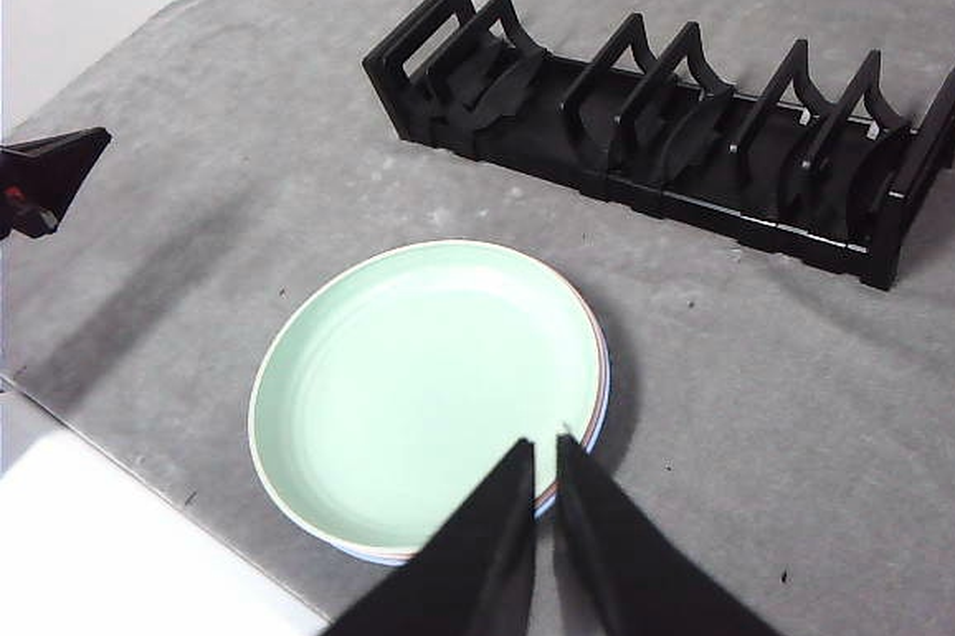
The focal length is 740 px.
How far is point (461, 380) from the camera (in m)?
0.457
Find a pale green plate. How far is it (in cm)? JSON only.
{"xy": [438, 352], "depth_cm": 47.3}
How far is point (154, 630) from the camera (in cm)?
41.5
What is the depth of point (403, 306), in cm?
49.4
